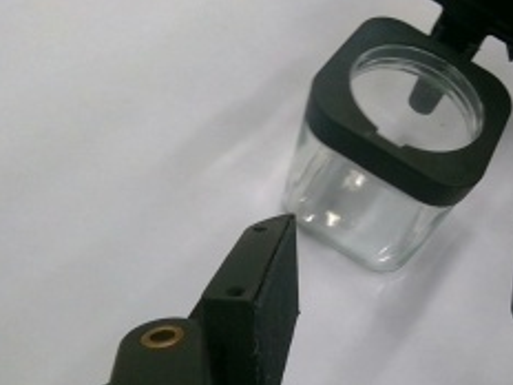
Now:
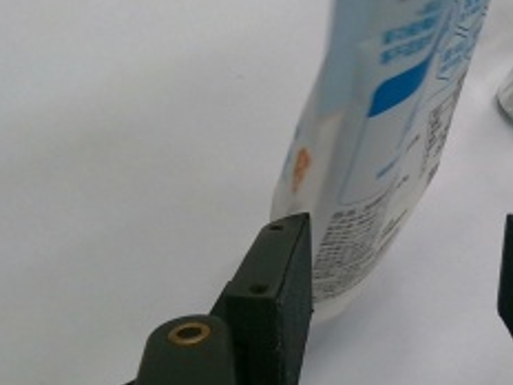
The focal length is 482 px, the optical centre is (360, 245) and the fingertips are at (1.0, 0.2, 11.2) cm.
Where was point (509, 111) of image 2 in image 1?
[303, 219]
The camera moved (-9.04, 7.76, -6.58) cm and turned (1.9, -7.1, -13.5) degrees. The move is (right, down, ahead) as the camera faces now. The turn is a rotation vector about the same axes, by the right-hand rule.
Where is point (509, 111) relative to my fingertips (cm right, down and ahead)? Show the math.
In image 1: (303, 219)
Lens distortion: small
Without the rotation = (303, 219) rotated by (-1.9, 7.1, 13.5) degrees = (368, 229)
Shift in x = 368 - 509 = -141 px
Pixels from centre = 368 - 360 = 8 px
Depth = (focal length * move right - pixels from centre * move ahead) / shift = (482 * (-9.04) - 8 * (-6.58)) / (-141) = (-4357.28 - (-52.64)) / (-141) = -4304.64 / (-141) = 30.5 cm
Right of the camera = (x - centre x) * depth / focal length = (509 - 360) * 30.5 / 482 = 9.4 cm
Down from the camera = (y - centre y) * depth / focal length = (111 - 245) * 30.5 / 482 = -8.5 cm
From the fingertips = (right, down, depth) - fingertips = (9.4, -8.5, 30.5) - (1.0, 0.2, 11.2) = (8.4, -8.7, 19.3) cm
Between the fingers? no
